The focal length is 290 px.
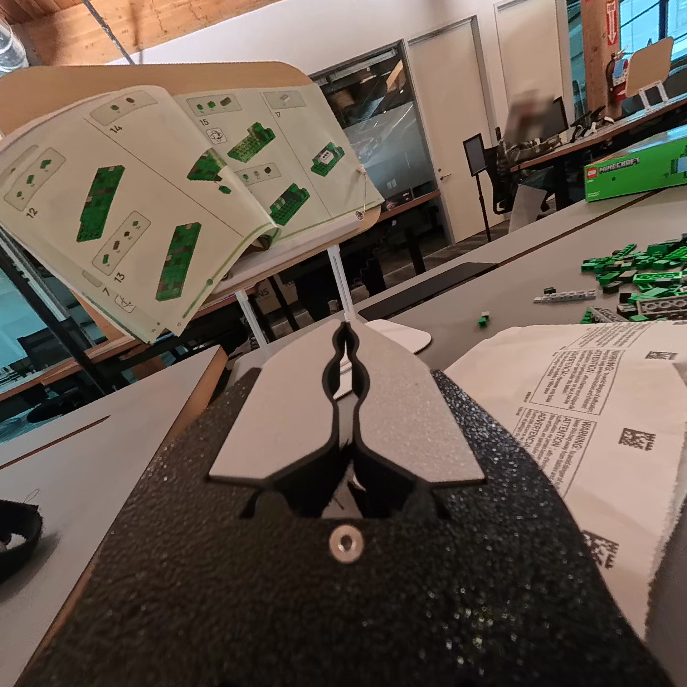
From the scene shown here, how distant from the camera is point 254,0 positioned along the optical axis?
9.372 ft

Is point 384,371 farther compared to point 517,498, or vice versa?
point 384,371

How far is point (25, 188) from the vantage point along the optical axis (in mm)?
222

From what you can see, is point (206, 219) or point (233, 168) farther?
point (233, 168)

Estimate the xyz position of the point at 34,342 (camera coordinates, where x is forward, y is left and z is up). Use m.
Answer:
(2.468, 2.648, 0.011)

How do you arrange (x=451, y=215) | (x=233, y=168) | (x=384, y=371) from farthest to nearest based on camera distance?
(x=451, y=215) > (x=233, y=168) > (x=384, y=371)

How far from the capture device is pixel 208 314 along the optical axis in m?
1.668

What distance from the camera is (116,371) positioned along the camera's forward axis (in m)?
1.677

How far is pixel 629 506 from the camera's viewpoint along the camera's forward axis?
0.109 meters

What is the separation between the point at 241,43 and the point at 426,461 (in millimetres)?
4397

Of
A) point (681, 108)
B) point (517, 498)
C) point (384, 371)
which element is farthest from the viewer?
point (681, 108)

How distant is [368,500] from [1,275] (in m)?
5.000

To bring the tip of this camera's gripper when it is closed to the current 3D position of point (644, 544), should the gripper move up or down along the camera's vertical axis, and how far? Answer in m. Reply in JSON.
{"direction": "down", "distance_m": 0.077}

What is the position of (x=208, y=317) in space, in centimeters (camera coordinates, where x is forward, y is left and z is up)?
(166.6, 78.1, 15.2)

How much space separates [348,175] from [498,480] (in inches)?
16.16

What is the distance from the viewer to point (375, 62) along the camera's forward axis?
11.092ft

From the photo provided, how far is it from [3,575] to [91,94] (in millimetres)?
371

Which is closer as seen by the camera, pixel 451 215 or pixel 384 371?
pixel 384 371

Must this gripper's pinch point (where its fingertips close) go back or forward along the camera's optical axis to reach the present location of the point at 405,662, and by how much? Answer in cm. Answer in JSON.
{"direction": "back", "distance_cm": 10.6}

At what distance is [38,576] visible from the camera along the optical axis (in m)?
0.175

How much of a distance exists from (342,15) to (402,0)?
719 millimetres

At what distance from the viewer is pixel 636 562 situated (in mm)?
95

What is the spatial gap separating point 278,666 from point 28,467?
1.747ft

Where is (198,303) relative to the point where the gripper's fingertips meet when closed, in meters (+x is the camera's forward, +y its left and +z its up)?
(0.086, 0.116, 0.023)

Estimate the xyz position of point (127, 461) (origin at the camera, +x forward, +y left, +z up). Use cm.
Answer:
(27.2, 20.3, -11.1)

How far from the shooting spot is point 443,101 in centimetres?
363.1

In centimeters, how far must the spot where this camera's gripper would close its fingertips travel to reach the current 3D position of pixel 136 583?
11.3
